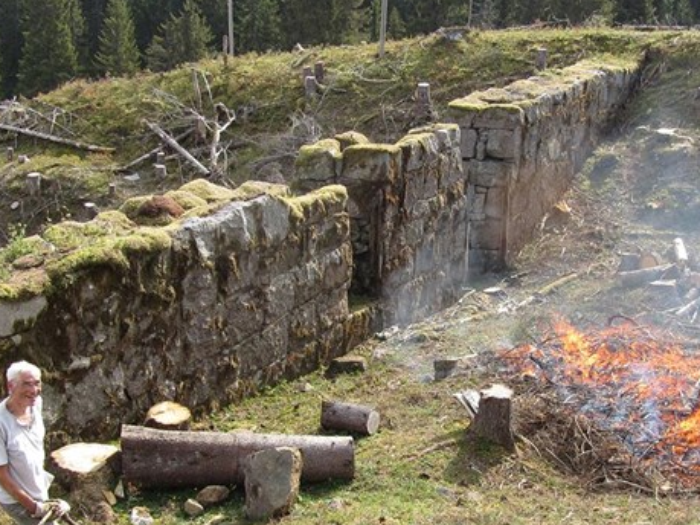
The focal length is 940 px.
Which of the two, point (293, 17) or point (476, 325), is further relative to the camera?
point (293, 17)

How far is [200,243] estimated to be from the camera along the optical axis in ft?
30.6

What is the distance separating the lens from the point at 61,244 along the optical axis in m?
8.54

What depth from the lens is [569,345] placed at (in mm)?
10966

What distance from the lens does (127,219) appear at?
956cm

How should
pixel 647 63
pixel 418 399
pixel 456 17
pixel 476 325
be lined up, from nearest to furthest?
1. pixel 418 399
2. pixel 476 325
3. pixel 647 63
4. pixel 456 17

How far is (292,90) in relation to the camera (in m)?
25.2

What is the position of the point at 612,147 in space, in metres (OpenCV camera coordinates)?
(5.42, -2.38, 19.39)

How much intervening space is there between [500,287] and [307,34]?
39.4 metres

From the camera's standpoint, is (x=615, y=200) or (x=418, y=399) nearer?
(x=418, y=399)

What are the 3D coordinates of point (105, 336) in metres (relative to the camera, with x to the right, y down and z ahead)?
(-2.14, 0.66, 8.41)

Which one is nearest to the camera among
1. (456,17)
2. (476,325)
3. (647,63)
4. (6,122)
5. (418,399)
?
(418,399)

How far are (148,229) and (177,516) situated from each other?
275 cm

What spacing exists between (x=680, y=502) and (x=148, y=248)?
16.9 ft

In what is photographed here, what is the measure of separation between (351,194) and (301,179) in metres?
0.69

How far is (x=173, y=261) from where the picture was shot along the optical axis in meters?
9.04

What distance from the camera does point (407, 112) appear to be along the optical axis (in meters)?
22.6

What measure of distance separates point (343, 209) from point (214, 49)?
49075 millimetres

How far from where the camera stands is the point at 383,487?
8105 millimetres

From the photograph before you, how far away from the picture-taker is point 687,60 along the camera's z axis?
70.7 feet

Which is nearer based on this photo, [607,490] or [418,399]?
[607,490]

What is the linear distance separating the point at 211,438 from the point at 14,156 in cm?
2029

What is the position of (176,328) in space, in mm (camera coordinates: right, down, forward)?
(-1665, 644, 9146)
